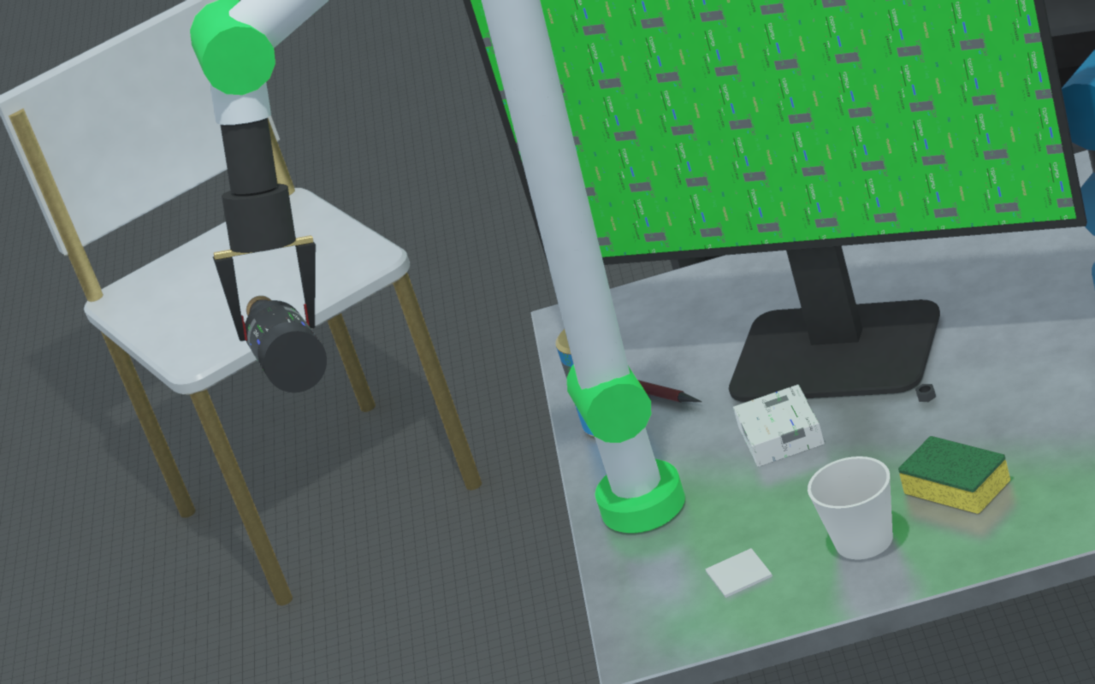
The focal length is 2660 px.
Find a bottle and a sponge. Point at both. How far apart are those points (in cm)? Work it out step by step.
Bottle: pixel (284, 344), depth ≈ 250.2 cm
Sponge: pixel (954, 474), depth ≈ 267.7 cm
Offset in the image plane ≈ 67.0 cm
Depth offset = 267.7 − 250.2 = 17.5 cm
Total distance = √(offset in the image plane² + depth offset²) = √(67.0² + 17.5²) = 69.2 cm
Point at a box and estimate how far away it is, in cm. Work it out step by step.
Pixel: (778, 425)
Edge pixels: (744, 437), (812, 413)
Span in the image = √((812 − 744)² + (437 − 413)²) = 72 px
True span ≈ 7.8 cm
Distance = focal length × true span ÷ span in the image = 2660 × 7.8 ÷ 72 = 288.2 cm
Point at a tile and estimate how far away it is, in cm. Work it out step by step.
Pixel: (738, 573)
Edge pixels: (715, 583), (762, 562)
Span in the image = √((762 − 715)² + (583 − 562)²) = 51 px
True span ≈ 5.3 cm
Distance = focal length × true span ÷ span in the image = 2660 × 5.3 ÷ 51 = 276.4 cm
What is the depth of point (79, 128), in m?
4.314
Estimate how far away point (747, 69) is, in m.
2.788
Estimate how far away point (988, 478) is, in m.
2.668
